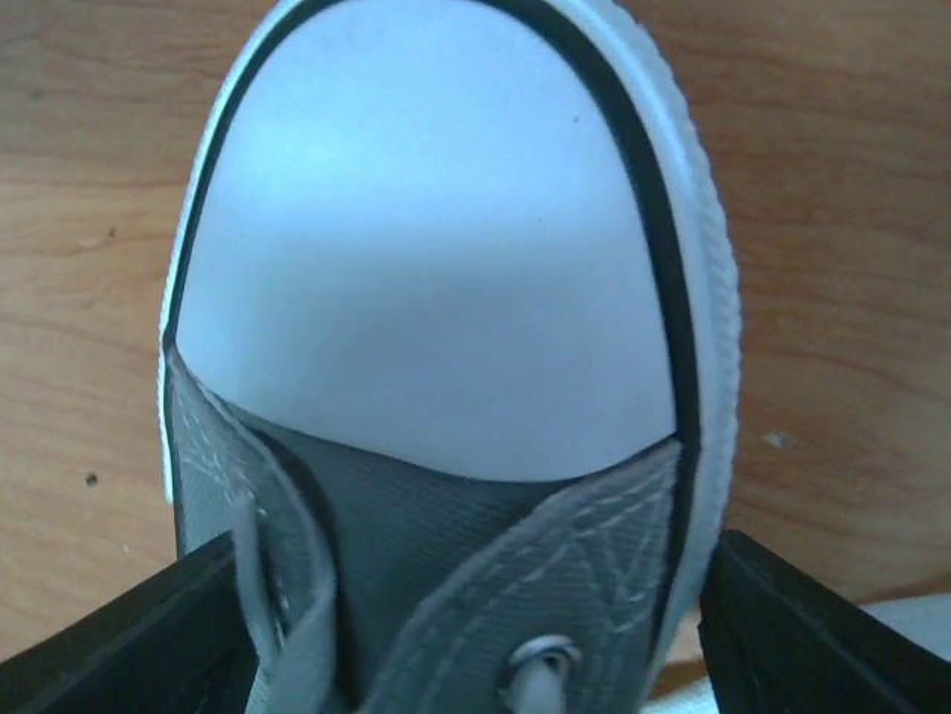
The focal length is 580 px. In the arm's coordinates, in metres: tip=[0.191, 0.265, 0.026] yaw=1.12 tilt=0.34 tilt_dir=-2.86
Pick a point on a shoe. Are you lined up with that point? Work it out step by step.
Shoe: at (450, 365)
Going straight down, the gripper lands at: (482, 562)
Gap right in the image ≈ 0.003 m
Gap up in the image ≈ 0.038 m
Image right, in the arm's axes = (cos(yaw), sin(yaw)) = (cos(1.12), sin(1.12)) = (0.436, 0.900)
Image up, in the arm's axes = (-sin(yaw), cos(yaw)) = (-0.900, 0.436)
Move = gap right × image right + gap up × image up = 0.003 × (0.436, 0.900) + 0.038 × (-0.900, 0.436) = (-0.033, 0.019) m
Goal = tip + move = (0.191, 0.265) + (-0.033, 0.019) = (0.158, 0.284) m
Distance to move = √((-0.033)² + 0.019²) = 0.038 m
Lined up (within 0.02 m)? 0.038 ≥ 0.02, so no
